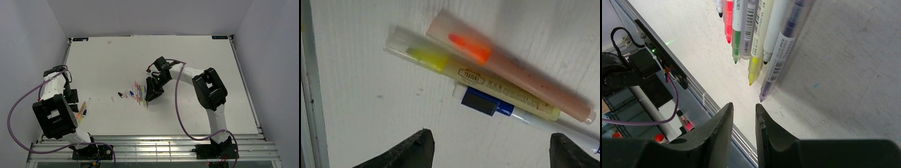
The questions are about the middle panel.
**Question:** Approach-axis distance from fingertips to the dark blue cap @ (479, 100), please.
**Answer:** 43mm

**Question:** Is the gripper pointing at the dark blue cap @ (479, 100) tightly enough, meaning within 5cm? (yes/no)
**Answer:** Yes

